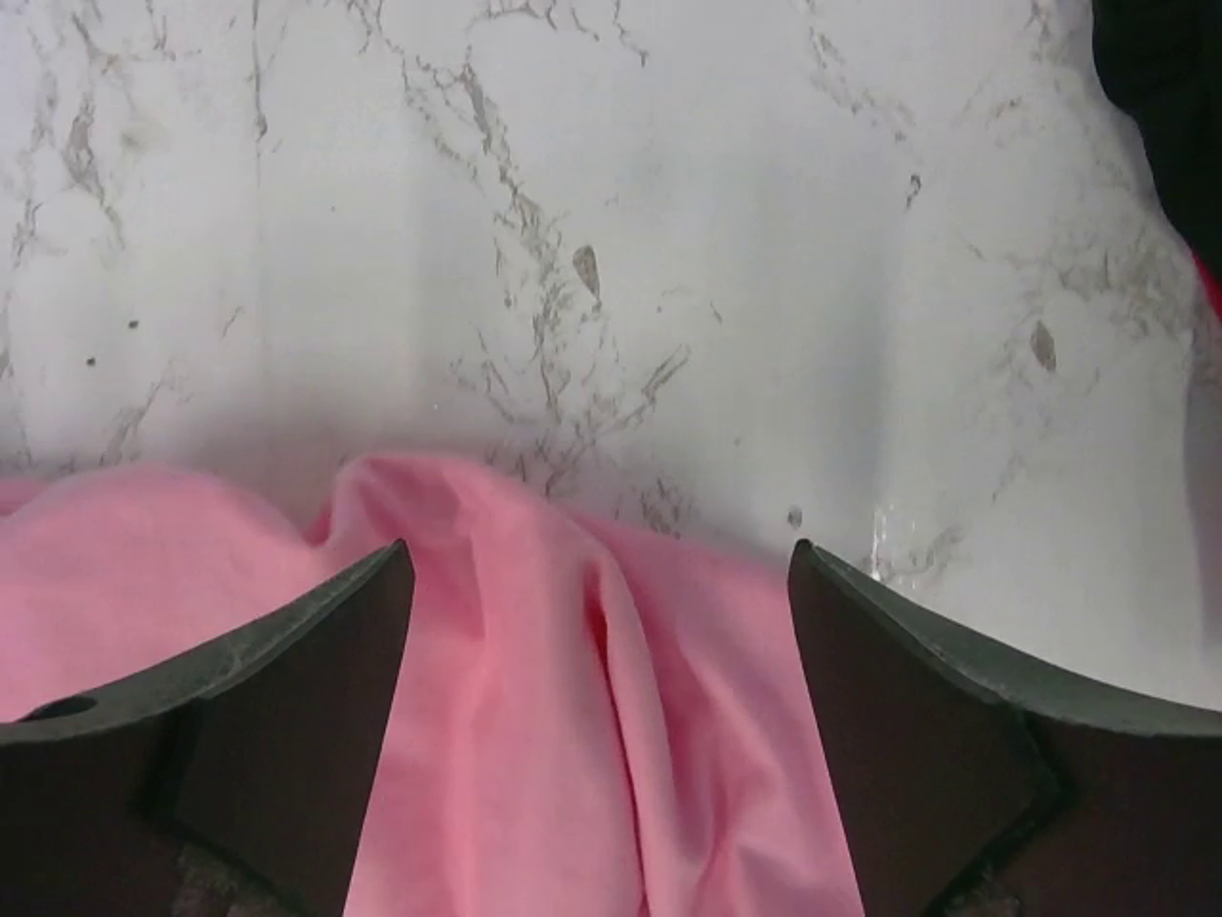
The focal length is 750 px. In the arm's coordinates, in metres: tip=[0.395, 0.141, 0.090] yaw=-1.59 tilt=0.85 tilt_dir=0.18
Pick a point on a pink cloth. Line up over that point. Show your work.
Pink cloth: pixel (604, 749)
Going straight down, the gripper lands at: (656, 520)
Offset right in the picture ≈ -0.008 m
Offset up in the picture ≈ -0.053 m
Picture right, in the arm's axes = (cos(yaw), sin(yaw)) = (cos(-1.59), sin(-1.59)) = (-0.019, -1.000)
Picture up, in the arm's axes = (-sin(yaw), cos(yaw)) = (1.000, -0.019)
Move = offset right * picture right + offset up * picture up = -0.008 * (-0.019, -1.000) + (-0.053) * (1.000, -0.019) = (-0.053, 0.009) m
Goal = tip + move = (0.395, 0.141) + (-0.053, 0.009) = (0.342, 0.150) m
Length of the move = sqrt((-0.053)^2 + 0.009^2) = 0.054 m
Lined up before moving (within 0.02 m)? 0.054 >= 0.02, so no
